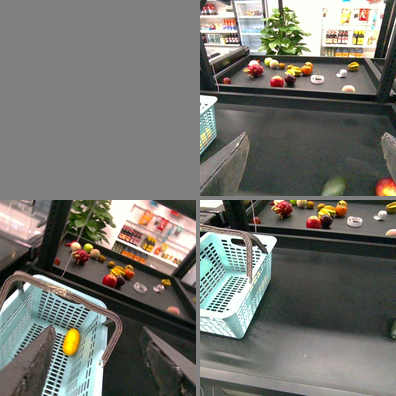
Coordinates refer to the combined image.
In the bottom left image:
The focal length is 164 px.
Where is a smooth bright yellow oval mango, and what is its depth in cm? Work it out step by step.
Pixel: (71, 341)
Edge pixels: (67, 355), (75, 328)
Size in pixels = √((75 - 67)² + (355 - 328)²) = 28 px
Real size ≈ 10.6 cm
Distance from the camera = focal length · real size / size in pixels = 164 · 10.6 / 28 = 62.1 cm
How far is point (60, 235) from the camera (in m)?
0.797
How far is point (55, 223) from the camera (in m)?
0.736
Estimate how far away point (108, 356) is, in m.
0.389
